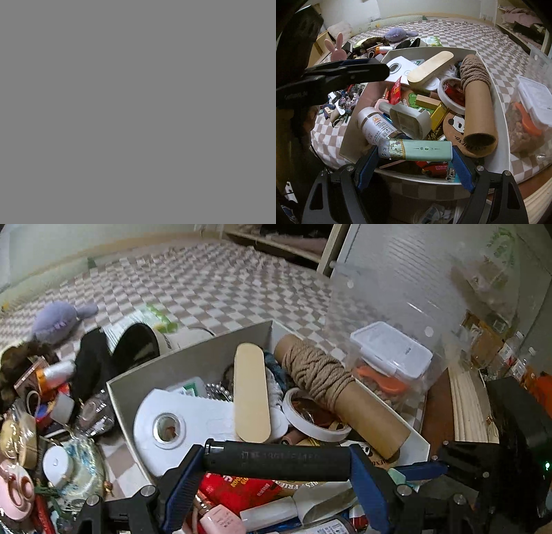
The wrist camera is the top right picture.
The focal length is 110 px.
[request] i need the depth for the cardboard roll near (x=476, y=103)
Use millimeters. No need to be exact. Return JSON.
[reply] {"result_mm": 119}
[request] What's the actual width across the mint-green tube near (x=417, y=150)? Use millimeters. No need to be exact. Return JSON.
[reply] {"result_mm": 21}
